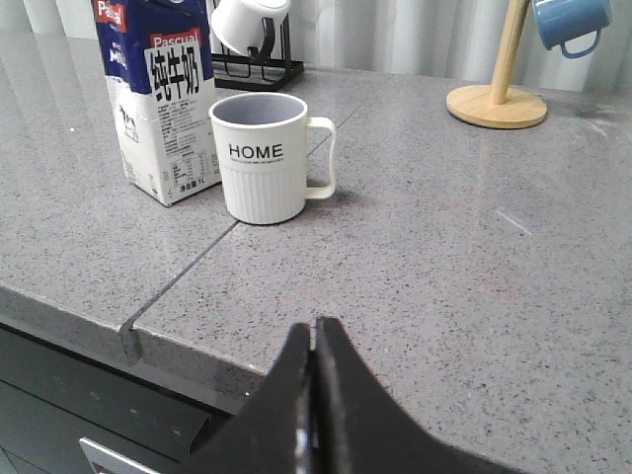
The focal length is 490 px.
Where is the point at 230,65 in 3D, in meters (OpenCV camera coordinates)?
(-0.145, -0.280, 0.855)

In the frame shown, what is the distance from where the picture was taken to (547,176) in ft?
1.66

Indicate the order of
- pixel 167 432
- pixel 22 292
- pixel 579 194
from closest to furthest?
pixel 22 292 < pixel 167 432 < pixel 579 194

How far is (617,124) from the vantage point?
610 millimetres

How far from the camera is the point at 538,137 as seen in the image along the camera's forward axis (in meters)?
0.58

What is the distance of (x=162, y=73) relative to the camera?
40.5 cm

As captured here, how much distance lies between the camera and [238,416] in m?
0.07

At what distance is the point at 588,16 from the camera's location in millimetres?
531

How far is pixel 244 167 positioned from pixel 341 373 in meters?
0.33

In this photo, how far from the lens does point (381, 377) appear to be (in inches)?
11.76

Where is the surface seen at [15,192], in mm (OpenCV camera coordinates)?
(-305, -34, 503)

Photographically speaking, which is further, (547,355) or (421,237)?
(421,237)

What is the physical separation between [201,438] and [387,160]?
0.33 meters

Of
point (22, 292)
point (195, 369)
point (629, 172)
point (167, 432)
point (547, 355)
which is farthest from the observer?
point (629, 172)

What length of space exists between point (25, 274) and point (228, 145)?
191mm

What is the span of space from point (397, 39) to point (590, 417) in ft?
2.15

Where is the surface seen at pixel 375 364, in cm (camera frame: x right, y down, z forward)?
(3.9, 8.8, 30.7)

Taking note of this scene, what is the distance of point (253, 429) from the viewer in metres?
0.07

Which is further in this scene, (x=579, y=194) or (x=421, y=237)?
(x=579, y=194)

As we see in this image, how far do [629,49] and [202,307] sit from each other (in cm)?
68.9

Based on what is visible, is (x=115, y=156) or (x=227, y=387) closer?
(x=227, y=387)

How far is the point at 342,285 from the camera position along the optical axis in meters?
0.37

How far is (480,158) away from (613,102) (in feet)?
0.92
